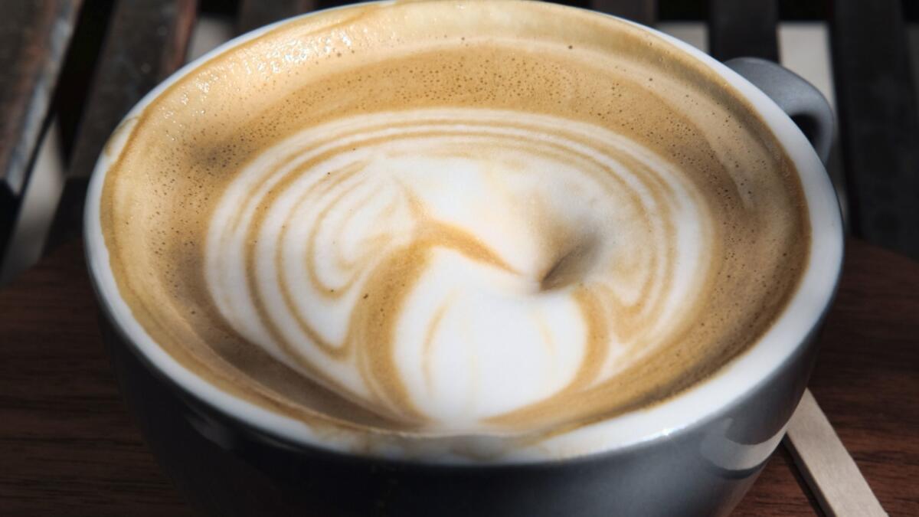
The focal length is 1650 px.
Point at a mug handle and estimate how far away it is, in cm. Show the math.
Pixel: (791, 99)
Edge pixels: (739, 57), (832, 137)
Span in pixels = √((832 − 739)² + (137 − 57)²) = 123 px
Physical span ≈ 1.9 cm
Distance from the camera = focal length × physical span ÷ span in pixels = 1650 × 1.9 ÷ 123 = 25.5 cm
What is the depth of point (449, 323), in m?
0.220
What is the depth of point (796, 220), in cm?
22.6
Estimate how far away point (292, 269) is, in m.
0.230
